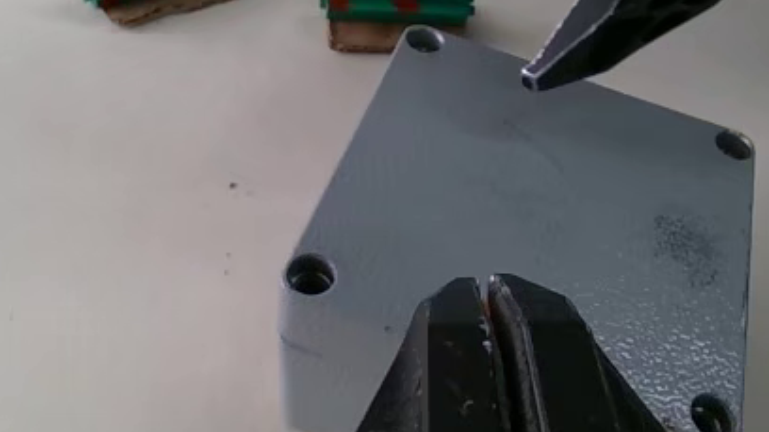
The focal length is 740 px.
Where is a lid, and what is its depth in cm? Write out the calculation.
Location: (536, 217)
Edges: (304, 233), (748, 258)
Span in the image = sqrt((748 - 304)^2 + (258 - 233)^2) = 445 px
Physical span: about 8.2 cm
Distance from the camera = focal length * physical span / span in the image = 740 * 8.2 / 445 = 13.6 cm
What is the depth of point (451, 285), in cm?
9.7
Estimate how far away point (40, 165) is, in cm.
19.1
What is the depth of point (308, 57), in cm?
23.0
